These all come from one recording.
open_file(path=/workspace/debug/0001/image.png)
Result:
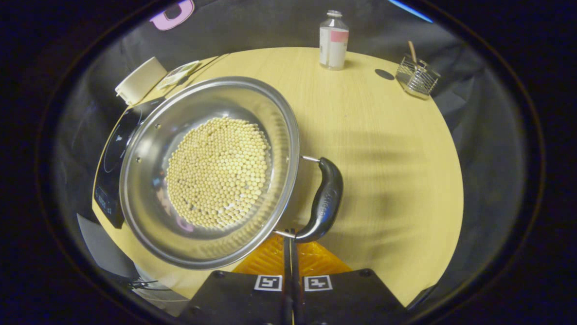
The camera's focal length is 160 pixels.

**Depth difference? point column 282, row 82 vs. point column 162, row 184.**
Close to 90 mm.

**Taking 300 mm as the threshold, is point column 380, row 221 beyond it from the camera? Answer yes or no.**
No.

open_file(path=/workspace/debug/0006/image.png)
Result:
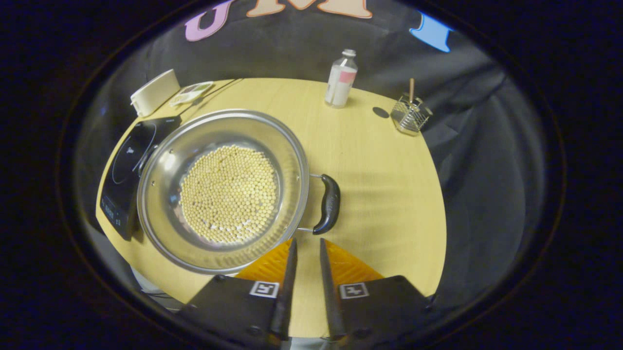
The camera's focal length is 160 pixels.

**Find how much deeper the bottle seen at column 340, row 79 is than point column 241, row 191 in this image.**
That's about 54 mm.

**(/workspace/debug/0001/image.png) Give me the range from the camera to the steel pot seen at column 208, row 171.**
Looks like 215 mm.

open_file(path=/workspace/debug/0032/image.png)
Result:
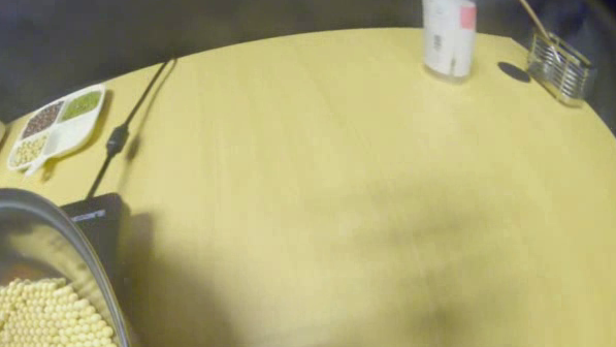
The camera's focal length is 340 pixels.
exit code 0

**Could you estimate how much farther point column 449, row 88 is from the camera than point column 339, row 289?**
by 164 mm

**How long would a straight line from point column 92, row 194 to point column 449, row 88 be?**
I'd say 440 mm.

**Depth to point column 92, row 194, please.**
The camera is 280 mm from point column 92, row 194.

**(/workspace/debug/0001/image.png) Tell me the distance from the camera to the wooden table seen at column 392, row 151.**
Approximately 209 mm.

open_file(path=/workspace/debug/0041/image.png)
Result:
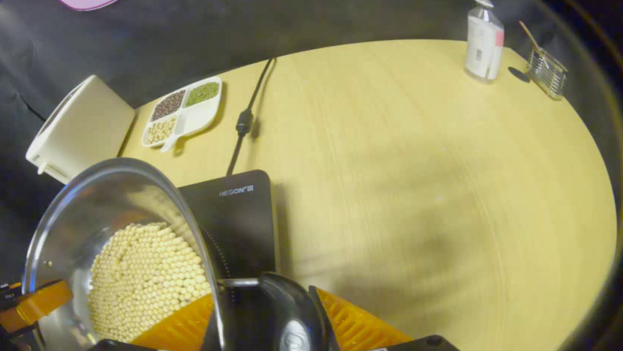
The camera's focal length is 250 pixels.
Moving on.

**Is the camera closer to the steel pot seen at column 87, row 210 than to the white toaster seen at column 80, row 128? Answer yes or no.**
Yes.

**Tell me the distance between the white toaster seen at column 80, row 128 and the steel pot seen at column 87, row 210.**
About 231 mm apart.

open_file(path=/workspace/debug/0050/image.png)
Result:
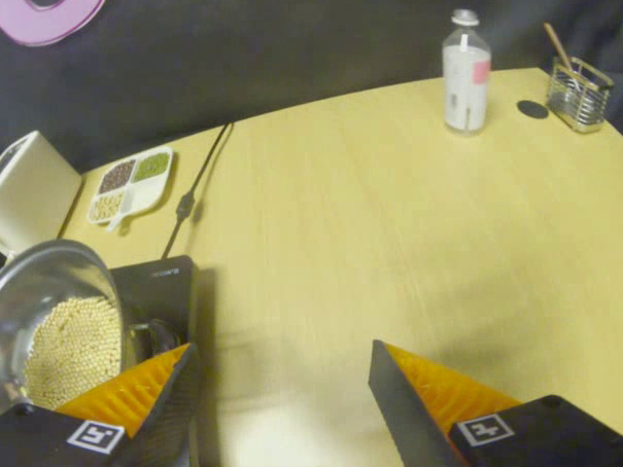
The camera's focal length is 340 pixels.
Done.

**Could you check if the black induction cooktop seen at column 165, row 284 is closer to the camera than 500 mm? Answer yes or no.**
Yes.

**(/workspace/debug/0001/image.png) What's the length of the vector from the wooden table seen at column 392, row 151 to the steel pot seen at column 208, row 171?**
About 289 mm.

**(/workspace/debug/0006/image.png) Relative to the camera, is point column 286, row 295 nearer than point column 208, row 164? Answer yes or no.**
Yes.

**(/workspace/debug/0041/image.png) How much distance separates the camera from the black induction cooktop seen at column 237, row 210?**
The depth is 193 mm.

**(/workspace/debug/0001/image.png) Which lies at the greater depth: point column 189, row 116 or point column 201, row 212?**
Point column 189, row 116, I'd say.

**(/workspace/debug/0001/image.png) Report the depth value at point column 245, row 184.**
Maybe 202 mm.

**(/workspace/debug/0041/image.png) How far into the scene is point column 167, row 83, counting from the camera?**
Roughly 425 mm from the viewpoint.

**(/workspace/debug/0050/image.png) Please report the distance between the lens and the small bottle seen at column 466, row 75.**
Close to 332 mm.

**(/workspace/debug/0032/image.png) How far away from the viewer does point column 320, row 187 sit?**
290 mm or so.

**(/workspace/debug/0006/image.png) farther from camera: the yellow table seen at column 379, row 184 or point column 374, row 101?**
That would be point column 374, row 101.

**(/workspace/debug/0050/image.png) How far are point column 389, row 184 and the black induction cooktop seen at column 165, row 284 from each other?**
It comes to 290 mm.

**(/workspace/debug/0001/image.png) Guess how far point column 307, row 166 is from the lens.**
Estimated at 211 mm.

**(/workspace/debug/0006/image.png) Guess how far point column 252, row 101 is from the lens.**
The depth is 376 mm.

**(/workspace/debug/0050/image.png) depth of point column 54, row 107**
Maybe 420 mm.

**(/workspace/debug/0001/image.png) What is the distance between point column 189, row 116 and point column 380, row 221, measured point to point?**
About 359 mm.

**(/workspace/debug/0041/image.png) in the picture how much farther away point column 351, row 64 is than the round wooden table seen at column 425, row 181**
Roughly 142 mm farther from the camera.

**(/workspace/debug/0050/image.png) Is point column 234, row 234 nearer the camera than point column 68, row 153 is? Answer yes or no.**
Yes.

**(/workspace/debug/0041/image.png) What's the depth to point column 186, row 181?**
Looks like 295 mm.

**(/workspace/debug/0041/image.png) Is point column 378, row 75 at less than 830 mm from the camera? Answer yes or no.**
Yes.

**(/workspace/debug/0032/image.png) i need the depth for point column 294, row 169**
Around 305 mm.

